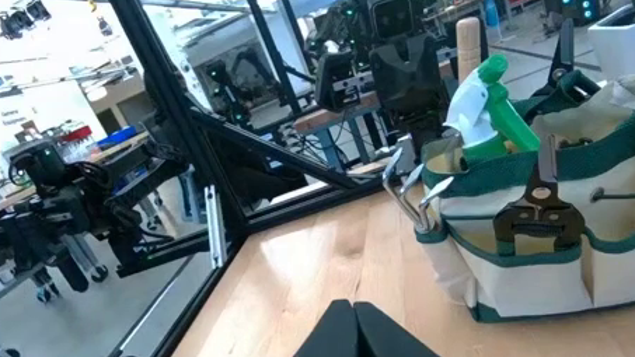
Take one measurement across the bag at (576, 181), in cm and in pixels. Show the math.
True span ~ 16.1 cm
Edge pixels: (564, 79), (593, 308)
Apparent span = sqrt((593 - 564)**2 + (308 - 79)**2) = 231 px
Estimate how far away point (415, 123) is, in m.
0.699
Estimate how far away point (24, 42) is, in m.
4.497
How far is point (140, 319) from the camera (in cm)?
302.2
